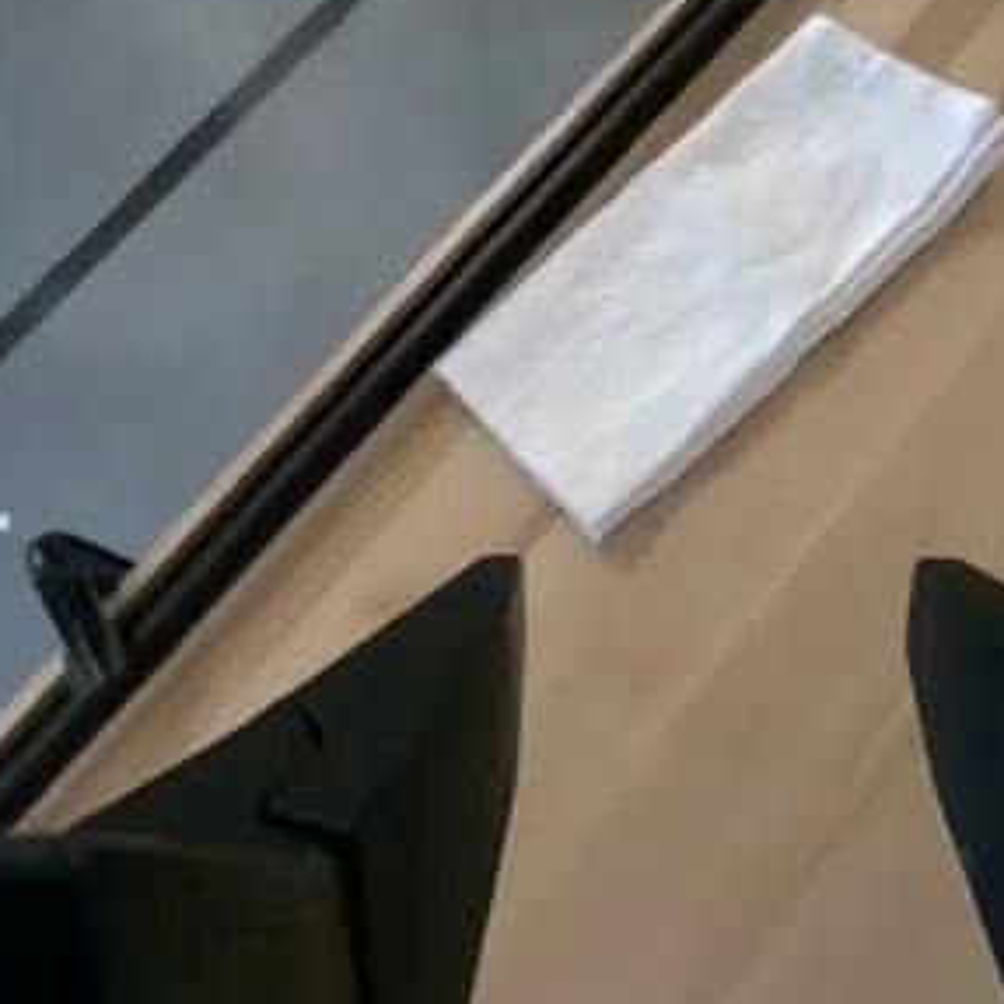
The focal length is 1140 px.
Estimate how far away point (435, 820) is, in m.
0.072
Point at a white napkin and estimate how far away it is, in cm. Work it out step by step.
Position in the image: (666, 320)
Endpoints: (515, 455), (928, 77)
Apparent size = sqrt((928 - 515)^2 + (455 - 77)^2) = 560 px
Physical size: about 23.5 cm
Depth = focal length * physical size / apparent size = 1140 * 23.5 / 560 = 47.8 cm
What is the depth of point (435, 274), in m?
0.501
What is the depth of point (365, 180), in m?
1.756
